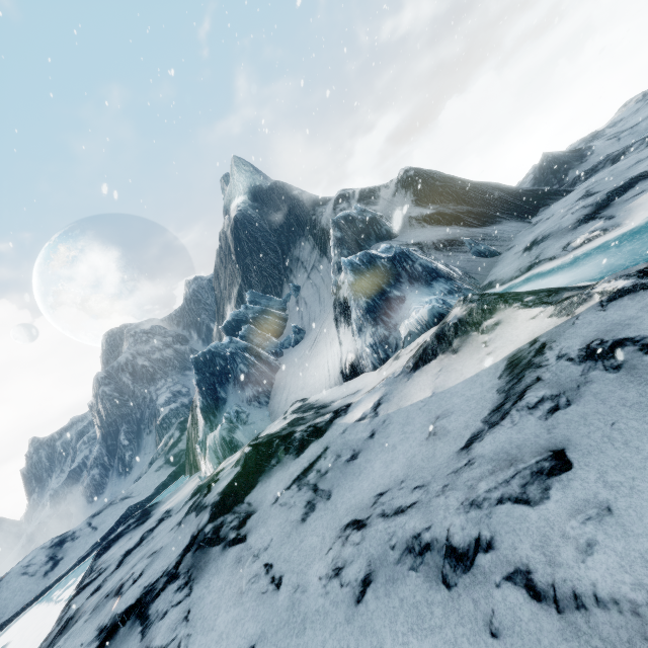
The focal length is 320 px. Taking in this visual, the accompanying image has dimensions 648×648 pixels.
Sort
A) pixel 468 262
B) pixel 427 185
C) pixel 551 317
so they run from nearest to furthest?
pixel 551 317, pixel 468 262, pixel 427 185

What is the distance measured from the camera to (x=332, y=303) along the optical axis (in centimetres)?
2539

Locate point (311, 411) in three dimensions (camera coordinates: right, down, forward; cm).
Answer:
(-57, 398, 1471)

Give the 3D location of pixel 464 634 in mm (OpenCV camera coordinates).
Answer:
(1361, 3012, 3145)

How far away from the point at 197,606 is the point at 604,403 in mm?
8115

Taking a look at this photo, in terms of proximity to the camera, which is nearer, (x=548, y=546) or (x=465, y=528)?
(x=548, y=546)

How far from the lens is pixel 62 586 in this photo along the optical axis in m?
23.0

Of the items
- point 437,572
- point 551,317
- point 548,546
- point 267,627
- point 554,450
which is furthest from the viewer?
point 551,317

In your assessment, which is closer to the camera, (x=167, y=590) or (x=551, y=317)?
(x=551, y=317)

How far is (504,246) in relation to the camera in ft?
66.1

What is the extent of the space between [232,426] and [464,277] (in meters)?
16.4

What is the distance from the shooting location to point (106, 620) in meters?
8.26

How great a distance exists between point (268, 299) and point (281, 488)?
29120 millimetres

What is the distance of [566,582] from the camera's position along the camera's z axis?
9.40 feet

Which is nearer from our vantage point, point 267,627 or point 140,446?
point 267,627

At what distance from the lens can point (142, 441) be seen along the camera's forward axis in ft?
182

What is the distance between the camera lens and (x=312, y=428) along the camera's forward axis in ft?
37.3

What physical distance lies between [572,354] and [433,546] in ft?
12.1

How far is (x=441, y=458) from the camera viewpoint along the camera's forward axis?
227 inches

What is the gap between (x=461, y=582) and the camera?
355 cm

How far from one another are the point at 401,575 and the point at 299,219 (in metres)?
41.0

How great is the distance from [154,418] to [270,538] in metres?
56.4

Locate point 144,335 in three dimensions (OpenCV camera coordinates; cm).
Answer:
(-4015, 260, 7238)
